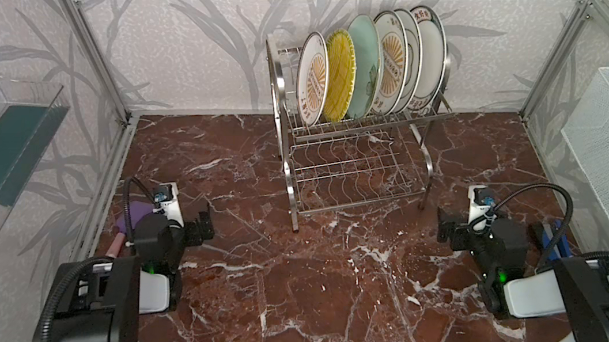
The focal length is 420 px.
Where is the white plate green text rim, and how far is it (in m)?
(433, 67), 0.795 m
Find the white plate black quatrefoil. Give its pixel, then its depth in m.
(408, 21), 0.753 m
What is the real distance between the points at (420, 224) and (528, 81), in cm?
55.3
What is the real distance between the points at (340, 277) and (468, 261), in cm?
29.2
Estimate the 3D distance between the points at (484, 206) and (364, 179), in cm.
33.9
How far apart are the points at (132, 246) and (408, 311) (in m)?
0.556
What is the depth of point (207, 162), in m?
1.126
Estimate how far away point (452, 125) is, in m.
1.227
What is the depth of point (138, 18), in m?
1.041
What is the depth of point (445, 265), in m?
0.940
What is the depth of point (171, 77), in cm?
118.5
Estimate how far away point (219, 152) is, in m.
1.151
